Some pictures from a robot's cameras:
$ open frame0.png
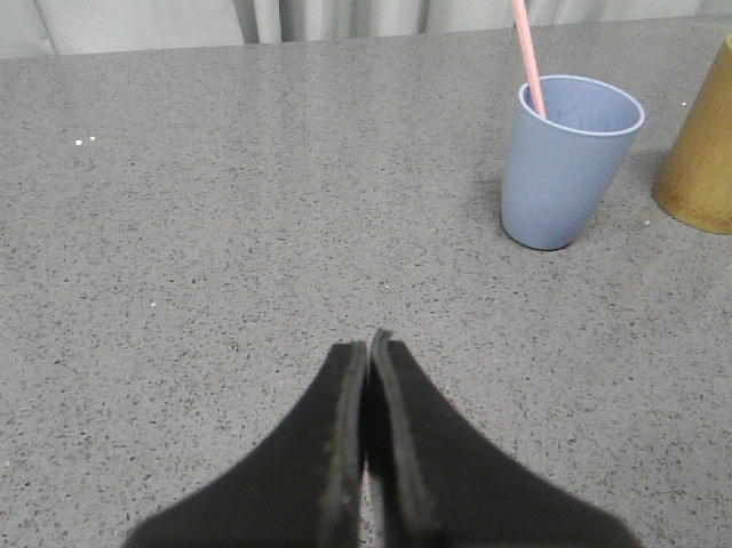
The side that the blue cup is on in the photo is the right.
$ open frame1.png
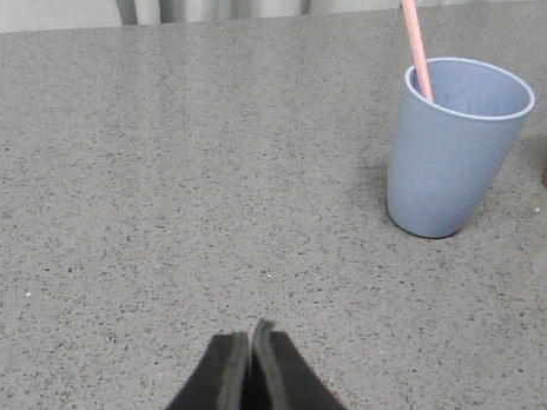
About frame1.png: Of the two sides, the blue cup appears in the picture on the right.
